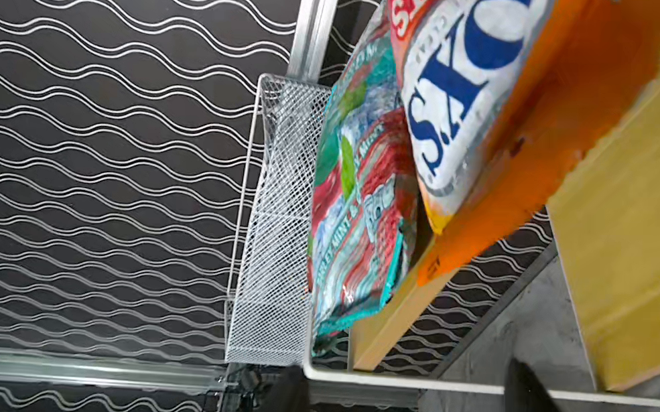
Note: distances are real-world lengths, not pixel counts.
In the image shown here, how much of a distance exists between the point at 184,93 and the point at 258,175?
141 millimetres

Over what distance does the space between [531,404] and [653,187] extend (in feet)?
0.814

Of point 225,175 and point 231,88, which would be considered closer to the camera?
point 231,88

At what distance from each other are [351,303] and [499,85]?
131 millimetres

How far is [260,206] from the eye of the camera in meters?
0.397

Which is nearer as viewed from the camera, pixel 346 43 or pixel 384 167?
pixel 384 167

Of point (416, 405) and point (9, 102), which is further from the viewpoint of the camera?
point (416, 405)

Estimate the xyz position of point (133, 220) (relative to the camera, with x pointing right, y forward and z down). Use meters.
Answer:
(-0.266, 0.695, 0.012)

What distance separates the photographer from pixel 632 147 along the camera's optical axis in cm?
27.6

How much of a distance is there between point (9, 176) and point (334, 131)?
0.592 meters

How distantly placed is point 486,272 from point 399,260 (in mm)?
624

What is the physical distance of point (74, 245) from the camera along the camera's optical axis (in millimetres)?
752

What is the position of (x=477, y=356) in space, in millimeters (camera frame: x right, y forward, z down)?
(257, 781, 238)

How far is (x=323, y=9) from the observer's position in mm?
367

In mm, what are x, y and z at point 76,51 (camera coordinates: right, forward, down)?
(-249, 485, -149)

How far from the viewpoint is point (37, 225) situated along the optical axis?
2.365 ft

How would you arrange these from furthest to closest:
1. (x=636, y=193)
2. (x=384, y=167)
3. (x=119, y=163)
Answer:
(x=119, y=163) > (x=636, y=193) > (x=384, y=167)

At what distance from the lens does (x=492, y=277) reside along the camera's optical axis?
0.734 metres

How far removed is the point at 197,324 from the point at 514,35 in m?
0.902

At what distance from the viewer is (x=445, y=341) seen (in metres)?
0.918

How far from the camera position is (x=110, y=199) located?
0.664m

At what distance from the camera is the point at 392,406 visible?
108.1 cm

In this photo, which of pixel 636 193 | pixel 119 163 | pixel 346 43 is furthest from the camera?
pixel 119 163
